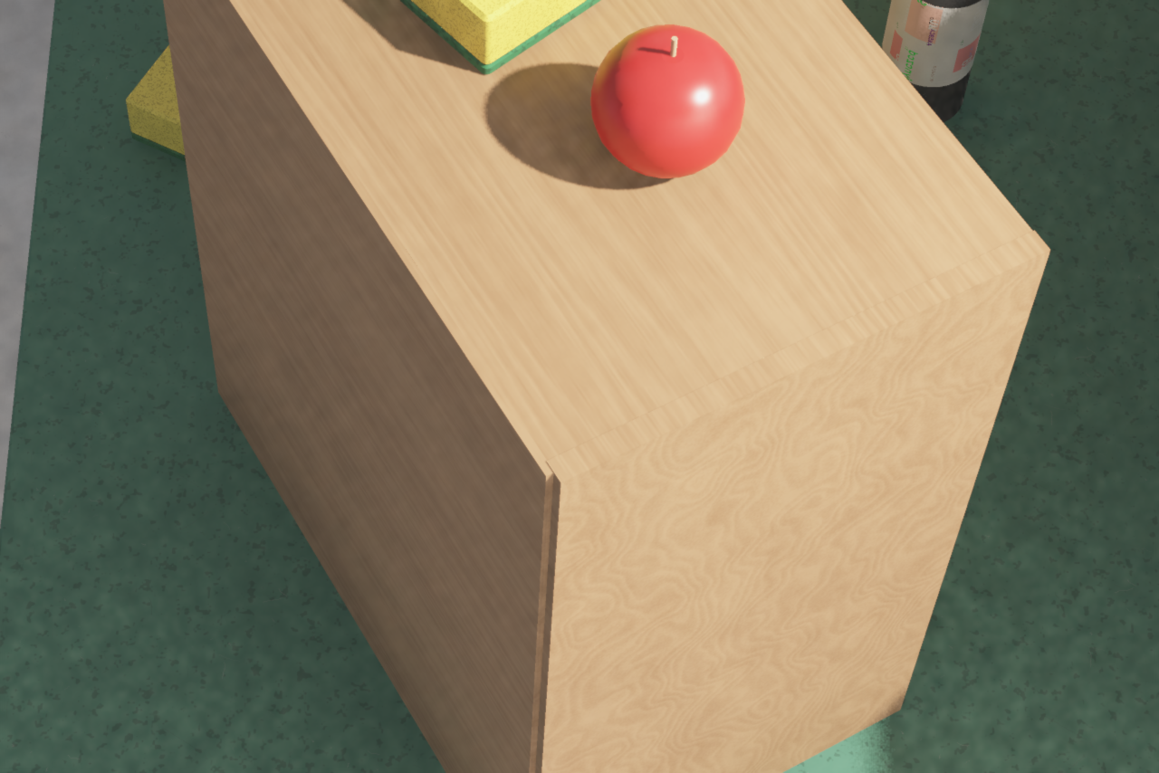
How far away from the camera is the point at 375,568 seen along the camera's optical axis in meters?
1.358

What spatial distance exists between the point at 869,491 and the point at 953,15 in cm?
50.8

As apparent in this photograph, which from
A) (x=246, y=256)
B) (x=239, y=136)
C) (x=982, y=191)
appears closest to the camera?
(x=982, y=191)

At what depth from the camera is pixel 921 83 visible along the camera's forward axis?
1646 millimetres

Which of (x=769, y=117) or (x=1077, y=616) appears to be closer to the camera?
(x=769, y=117)

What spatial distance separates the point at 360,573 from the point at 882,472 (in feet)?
1.144

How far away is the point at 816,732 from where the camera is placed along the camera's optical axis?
1.399 meters

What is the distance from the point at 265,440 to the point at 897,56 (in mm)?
484

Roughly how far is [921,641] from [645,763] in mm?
178

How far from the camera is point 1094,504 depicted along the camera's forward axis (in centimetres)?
152.6

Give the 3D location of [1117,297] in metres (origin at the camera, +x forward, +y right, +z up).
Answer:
(1.611, 0.339, 0.056)

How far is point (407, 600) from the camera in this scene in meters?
1.320

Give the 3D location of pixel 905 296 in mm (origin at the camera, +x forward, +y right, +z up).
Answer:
(1064, 136, 38)

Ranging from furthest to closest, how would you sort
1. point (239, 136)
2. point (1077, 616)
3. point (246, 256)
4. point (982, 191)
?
1. point (1077, 616)
2. point (246, 256)
3. point (239, 136)
4. point (982, 191)

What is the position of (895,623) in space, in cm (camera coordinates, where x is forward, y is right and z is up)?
(133.3, 16.5, -12.3)

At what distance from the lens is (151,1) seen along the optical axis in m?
1.714

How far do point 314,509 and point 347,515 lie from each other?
0.240ft

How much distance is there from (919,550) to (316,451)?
32.8 cm

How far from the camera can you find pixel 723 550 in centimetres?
114.2

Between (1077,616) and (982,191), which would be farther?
(1077,616)

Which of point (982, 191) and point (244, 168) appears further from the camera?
point (244, 168)

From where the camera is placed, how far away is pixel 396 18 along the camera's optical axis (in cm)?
113.8

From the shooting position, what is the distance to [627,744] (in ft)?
4.145
